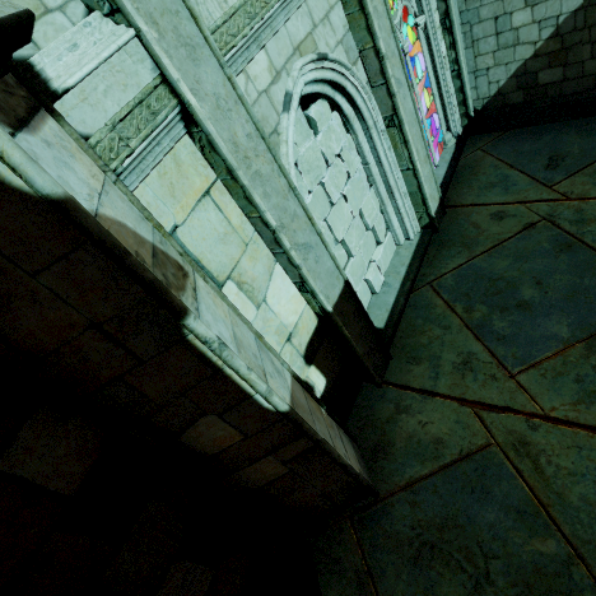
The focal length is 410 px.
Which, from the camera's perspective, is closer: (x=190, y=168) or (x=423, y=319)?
(x=190, y=168)

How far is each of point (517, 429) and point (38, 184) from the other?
18.4 ft

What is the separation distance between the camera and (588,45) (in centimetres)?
744

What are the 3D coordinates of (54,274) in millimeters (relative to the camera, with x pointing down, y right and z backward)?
(-137, -1417, -2357)

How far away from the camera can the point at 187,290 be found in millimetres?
3035

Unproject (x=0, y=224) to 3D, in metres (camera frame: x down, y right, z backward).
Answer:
(-0.38, -1.55, -2.11)

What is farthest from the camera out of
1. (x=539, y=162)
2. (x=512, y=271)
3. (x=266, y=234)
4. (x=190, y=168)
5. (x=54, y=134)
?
(x=539, y=162)

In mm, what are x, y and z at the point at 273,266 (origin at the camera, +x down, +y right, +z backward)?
(-358, -290, -4658)

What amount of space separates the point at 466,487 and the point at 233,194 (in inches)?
174

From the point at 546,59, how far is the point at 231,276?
26.1 ft

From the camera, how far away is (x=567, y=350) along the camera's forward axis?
550 cm

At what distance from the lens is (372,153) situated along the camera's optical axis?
6740mm

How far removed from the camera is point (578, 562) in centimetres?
416

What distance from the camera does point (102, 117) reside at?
284cm

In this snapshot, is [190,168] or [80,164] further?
[190,168]

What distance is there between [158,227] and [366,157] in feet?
14.8

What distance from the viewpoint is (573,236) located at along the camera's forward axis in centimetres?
654

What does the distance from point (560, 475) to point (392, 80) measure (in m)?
5.58

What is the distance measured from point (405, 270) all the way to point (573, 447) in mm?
3782

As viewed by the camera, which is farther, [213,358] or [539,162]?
[539,162]

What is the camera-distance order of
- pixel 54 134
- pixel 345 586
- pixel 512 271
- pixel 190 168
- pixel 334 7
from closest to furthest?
pixel 54 134 < pixel 190 168 < pixel 345 586 < pixel 334 7 < pixel 512 271

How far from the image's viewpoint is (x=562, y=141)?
797 centimetres

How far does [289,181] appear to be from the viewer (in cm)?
425
